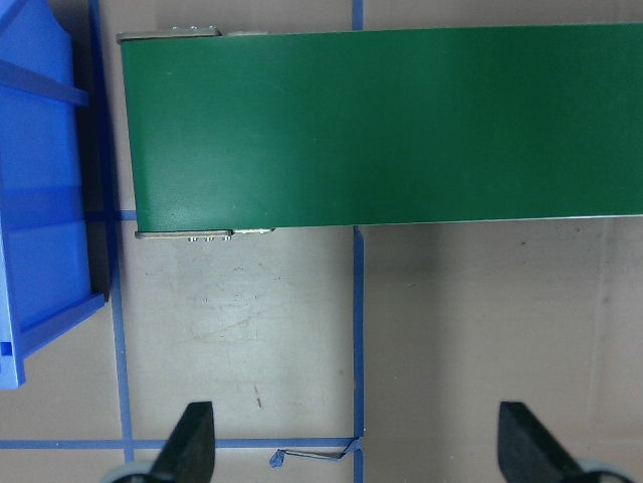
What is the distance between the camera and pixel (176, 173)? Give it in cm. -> 37.5
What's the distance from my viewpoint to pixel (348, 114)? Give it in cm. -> 36.9
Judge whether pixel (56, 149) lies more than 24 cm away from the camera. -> yep
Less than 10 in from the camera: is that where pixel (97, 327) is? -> nope
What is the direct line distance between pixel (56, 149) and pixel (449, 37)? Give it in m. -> 0.336
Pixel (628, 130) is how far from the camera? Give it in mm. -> 370
